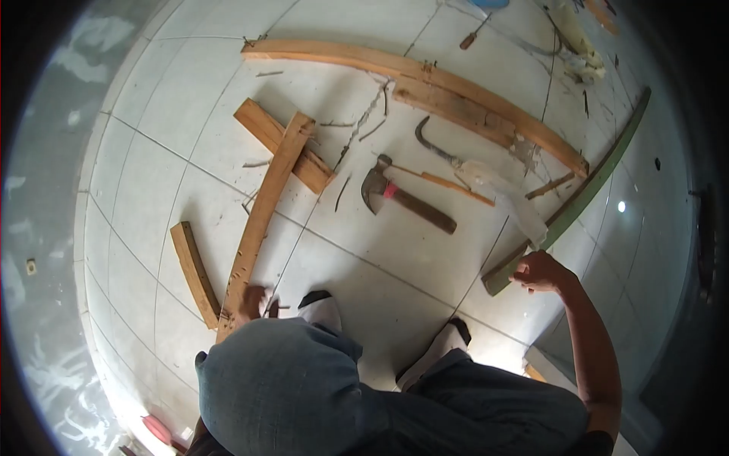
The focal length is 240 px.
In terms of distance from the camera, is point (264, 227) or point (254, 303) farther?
point (264, 227)

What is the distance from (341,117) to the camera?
1.520 ft

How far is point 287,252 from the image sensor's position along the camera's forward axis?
20.17 inches

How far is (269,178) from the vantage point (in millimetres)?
413

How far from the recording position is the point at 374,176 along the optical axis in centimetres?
44.9

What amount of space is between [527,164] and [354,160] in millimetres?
431

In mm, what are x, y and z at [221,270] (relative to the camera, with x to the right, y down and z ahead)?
(-348, 72, 524)

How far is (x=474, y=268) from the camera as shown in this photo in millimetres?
492

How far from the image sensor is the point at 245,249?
43.9cm

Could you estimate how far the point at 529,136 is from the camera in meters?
0.434

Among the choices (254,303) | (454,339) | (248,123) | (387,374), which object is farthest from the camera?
(387,374)

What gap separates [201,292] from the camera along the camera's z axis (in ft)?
1.644

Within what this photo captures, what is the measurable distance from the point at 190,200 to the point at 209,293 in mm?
252

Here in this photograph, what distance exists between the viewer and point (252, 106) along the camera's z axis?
0.431m

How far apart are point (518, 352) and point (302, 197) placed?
734 millimetres

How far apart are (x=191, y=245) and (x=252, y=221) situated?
23.8 centimetres

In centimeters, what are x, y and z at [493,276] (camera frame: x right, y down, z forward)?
(30.2, 7.6, 45.8)

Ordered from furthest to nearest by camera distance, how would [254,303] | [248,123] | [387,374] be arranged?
[387,374] > [248,123] > [254,303]

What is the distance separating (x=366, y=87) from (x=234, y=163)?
1.171 feet

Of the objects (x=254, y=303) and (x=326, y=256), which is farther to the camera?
(x=326, y=256)

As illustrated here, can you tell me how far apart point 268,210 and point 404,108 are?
359 millimetres

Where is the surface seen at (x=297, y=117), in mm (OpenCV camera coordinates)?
(-114, -235, 389)
